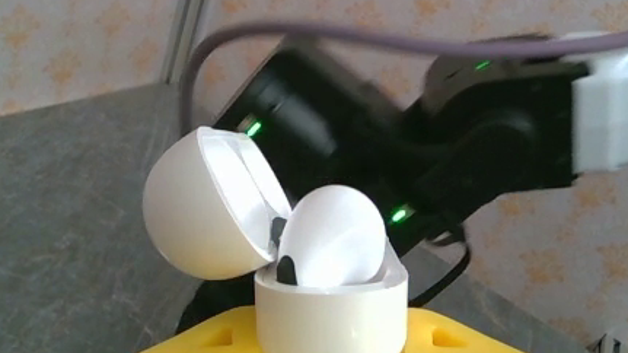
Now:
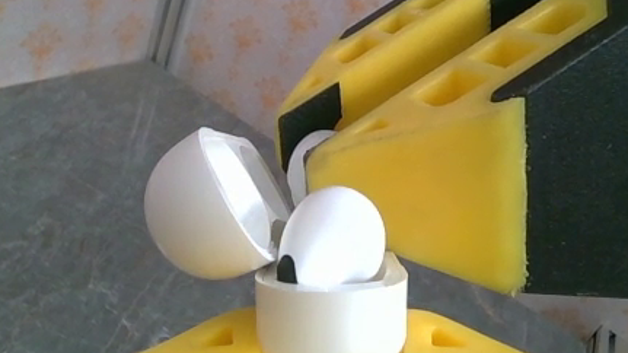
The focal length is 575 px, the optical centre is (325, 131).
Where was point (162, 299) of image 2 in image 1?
[182, 309]
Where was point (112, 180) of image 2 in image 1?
[132, 197]
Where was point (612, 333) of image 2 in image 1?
[617, 341]
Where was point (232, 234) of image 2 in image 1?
moved
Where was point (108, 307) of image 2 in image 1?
[131, 316]
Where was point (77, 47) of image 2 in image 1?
[96, 71]
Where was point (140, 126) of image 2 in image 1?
[157, 145]
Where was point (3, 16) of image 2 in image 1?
[28, 44]
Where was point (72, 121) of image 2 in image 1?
[92, 142]
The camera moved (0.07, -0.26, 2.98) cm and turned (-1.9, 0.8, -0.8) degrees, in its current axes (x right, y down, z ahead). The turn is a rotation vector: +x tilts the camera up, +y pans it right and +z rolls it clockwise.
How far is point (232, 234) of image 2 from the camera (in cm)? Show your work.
Match in image 1: it moved, so can't triangulate
Estimated depth ~ 7.2 cm
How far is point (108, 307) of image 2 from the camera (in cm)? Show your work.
Match in image 1: (131, 316)
Lens distortion: small
With the camera's turn undone = (131, 316) rotated by (1.9, -0.8, 0.8) degrees = (122, 293)
Parallax in x = 122 - 108 = 14 px
Pixels from centre = 122 - 325 = -203 px
Depth = (focal length * move right - pixels from centre * move ahead) / parallax = (575 * 0.07 - (-203) * 2.98) / 14 = (40.25 - (-604.94)) / 14 = 645.19 / 14 = 46.1 cm
